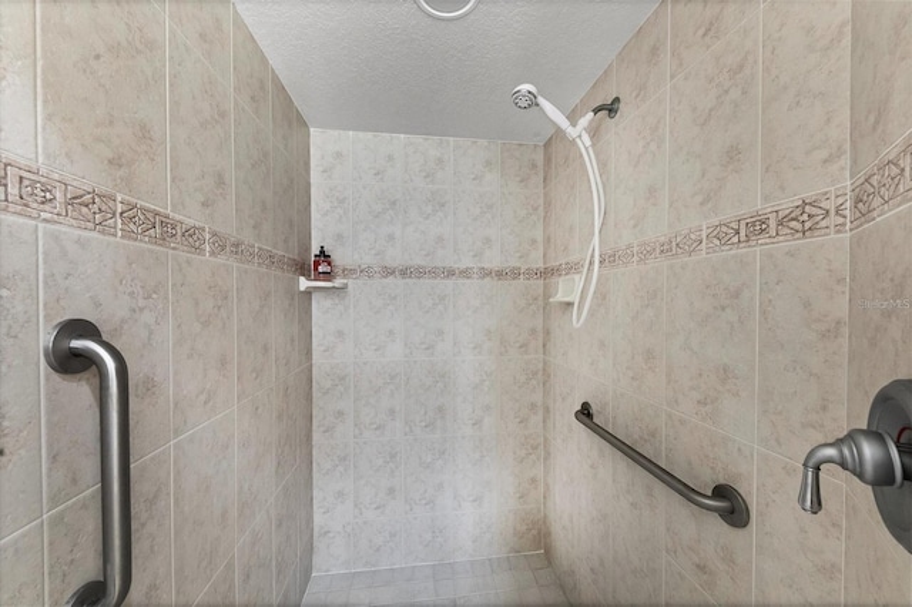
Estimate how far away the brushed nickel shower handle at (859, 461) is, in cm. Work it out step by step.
Endpoints: (799, 487), (902, 453)
Actual span ≈ 11.0 cm
Apparent span = √((902 - 799)² + (487 - 453)²) = 108 px
Focal length ≈ 320 px
Depth = focal length × actual span / apparent span = 320 × 11.0 / 108 = 32.6 cm
